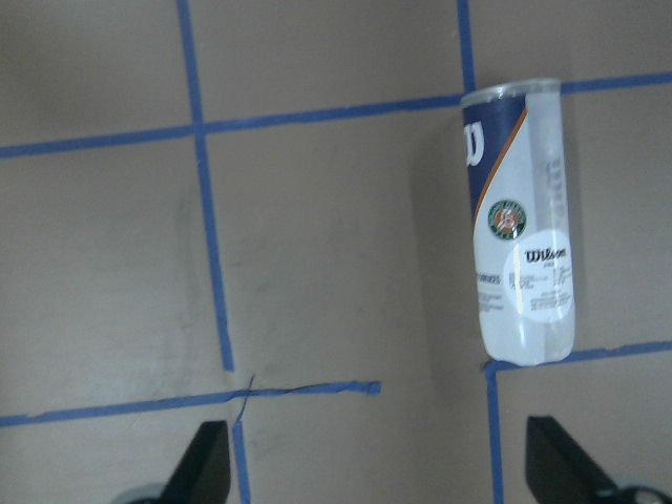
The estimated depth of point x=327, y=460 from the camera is 45.9 cm.
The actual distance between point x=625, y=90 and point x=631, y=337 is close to 22.3 cm.
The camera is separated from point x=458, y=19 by 41.6 cm.
